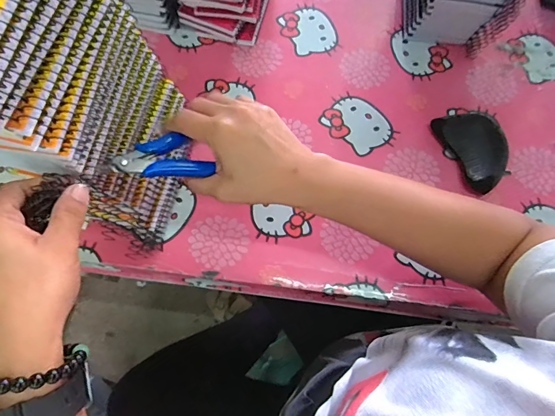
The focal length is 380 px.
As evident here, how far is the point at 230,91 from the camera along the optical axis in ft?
1.654

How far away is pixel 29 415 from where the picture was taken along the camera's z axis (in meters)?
0.206

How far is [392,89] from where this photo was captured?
49.5 centimetres

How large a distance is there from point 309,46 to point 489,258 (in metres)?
0.364

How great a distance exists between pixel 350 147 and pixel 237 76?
17.8 centimetres

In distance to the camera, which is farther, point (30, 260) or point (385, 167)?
point (385, 167)

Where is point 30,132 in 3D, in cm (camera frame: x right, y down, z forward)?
(-14.1, -4.4, 22.5)

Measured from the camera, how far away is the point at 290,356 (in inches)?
26.36

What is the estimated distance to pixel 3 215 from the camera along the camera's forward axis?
0.762ft

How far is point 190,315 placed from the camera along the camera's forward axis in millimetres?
1215

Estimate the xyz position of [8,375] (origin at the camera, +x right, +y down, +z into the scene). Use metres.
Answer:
(-0.138, 0.086, 0.203)

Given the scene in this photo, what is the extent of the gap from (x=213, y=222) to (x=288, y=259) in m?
0.097

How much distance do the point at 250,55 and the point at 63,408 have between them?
444mm

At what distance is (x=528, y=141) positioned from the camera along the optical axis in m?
0.465

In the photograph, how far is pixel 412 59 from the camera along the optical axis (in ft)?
1.680

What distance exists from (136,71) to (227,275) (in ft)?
0.741

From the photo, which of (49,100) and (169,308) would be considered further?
(169,308)

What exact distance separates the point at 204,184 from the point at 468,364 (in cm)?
22.4

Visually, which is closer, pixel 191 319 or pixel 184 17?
pixel 184 17

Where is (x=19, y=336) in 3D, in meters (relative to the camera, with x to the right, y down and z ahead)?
(-0.135, 0.068, 0.208)

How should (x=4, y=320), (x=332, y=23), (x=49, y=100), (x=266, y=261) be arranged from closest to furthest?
(x=4, y=320) → (x=49, y=100) → (x=266, y=261) → (x=332, y=23)

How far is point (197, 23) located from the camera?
51.3 centimetres

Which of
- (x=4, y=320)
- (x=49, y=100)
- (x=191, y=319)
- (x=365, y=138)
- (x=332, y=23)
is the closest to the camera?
(x=4, y=320)
